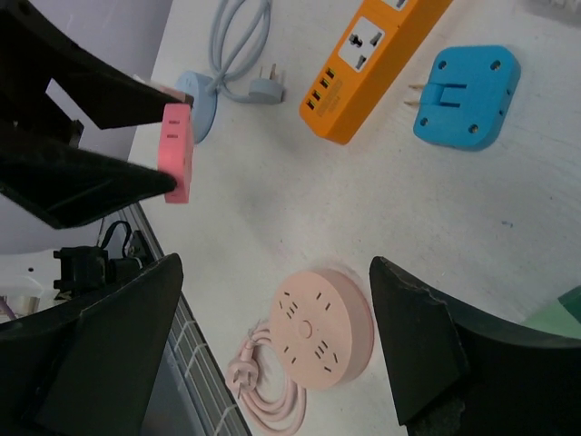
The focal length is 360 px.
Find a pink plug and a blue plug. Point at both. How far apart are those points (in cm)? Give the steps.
Pink plug: pixel (176, 140), depth ≈ 24.0 cm
Blue plug: pixel (467, 95), depth ≈ 23.2 cm
Gap in the image plane ≈ 19.5 cm
Depth gap = 24.0 − 23.2 = 0.8 cm
Total distance = √(gap in the image plane² + depth gap²) = √(19.5² + 0.8²) = 19.5 cm
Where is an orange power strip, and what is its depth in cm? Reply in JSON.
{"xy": [386, 31], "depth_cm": 26.3}
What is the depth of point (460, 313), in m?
0.085
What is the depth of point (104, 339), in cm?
8.8
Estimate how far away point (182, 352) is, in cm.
54.2
